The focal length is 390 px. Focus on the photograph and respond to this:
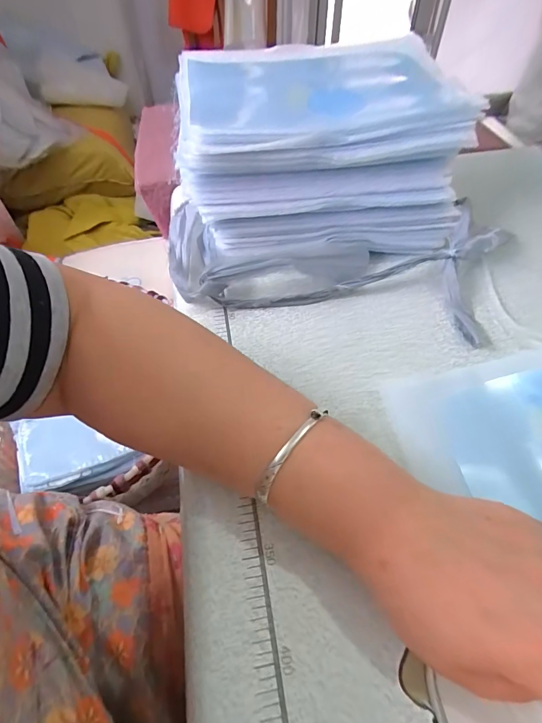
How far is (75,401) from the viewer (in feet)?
0.76

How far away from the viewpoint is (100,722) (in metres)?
0.30

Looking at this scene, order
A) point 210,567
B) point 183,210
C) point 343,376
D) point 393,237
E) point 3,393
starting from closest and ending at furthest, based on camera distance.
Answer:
1. point 3,393
2. point 210,567
3. point 343,376
4. point 393,237
5. point 183,210

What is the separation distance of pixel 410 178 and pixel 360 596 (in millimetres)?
325

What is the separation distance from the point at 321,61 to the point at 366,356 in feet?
0.93

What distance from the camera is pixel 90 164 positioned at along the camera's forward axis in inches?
56.53

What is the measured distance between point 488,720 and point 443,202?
36.5 cm

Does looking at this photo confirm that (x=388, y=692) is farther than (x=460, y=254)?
No

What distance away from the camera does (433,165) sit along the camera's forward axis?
332mm

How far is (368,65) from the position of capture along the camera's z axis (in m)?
0.35

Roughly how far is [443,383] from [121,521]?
33.8 centimetres

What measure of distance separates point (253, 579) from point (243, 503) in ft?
0.14

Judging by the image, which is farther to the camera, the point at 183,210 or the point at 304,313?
the point at 183,210

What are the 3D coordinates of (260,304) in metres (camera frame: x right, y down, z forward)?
(-0.010, -0.052, 0.351)

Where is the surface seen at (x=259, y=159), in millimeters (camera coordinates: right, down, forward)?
(-9, -161, 307)

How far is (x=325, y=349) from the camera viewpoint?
0.32m

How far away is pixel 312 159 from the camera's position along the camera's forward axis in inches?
12.40

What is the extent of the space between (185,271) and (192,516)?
223 millimetres

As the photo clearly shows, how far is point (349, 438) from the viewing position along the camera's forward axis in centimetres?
20.9

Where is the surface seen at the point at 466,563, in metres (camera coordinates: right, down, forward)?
(0.086, 0.089, 0.170)

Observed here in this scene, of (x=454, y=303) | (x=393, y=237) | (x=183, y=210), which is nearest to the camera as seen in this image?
(x=454, y=303)

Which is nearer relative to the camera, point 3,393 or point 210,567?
point 3,393

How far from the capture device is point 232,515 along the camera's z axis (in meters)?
0.24
